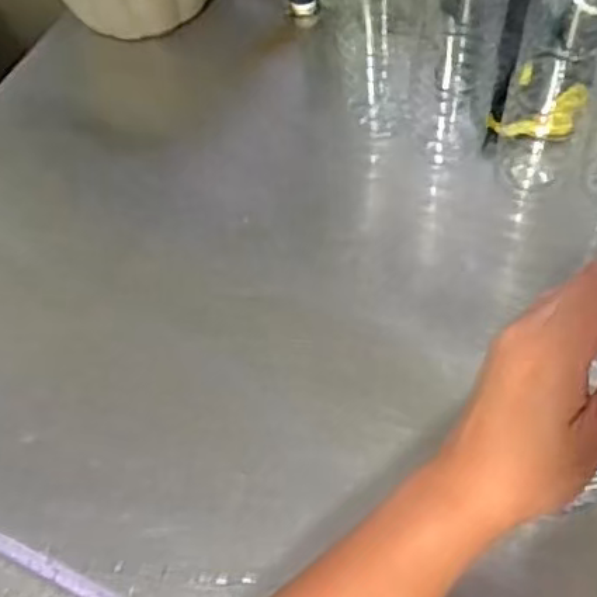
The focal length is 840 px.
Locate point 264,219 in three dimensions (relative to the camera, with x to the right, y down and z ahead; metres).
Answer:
(-0.026, -0.061, 0.653)

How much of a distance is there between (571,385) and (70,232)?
0.445 meters

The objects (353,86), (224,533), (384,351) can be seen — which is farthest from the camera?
(353,86)

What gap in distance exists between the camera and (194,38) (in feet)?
2.505

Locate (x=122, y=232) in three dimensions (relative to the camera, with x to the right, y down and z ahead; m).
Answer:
(-0.137, -0.052, 0.662)

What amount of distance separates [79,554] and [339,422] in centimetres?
18.2

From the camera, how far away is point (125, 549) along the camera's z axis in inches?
21.03

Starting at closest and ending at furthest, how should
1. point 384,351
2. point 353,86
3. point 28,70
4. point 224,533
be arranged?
point 224,533 → point 384,351 → point 353,86 → point 28,70

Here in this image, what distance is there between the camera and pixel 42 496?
22.01 inches

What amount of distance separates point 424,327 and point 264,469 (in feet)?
0.494

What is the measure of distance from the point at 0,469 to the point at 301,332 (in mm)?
221

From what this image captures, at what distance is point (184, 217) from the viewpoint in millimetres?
663

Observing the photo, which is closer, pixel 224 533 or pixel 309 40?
pixel 224 533

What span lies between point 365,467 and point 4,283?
12.08 inches

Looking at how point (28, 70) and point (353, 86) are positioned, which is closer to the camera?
point (353, 86)

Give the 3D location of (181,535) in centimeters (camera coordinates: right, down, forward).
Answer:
(-7.3, 14.9, 53.7)

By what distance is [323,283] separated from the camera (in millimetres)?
622

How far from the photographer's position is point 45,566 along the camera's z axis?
1.736 feet

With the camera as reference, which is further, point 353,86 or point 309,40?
point 309,40

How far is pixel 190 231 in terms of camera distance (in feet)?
2.157

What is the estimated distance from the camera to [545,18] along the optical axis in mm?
502

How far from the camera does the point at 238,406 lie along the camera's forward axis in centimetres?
58.3

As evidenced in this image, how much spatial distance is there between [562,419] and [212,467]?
283 millimetres
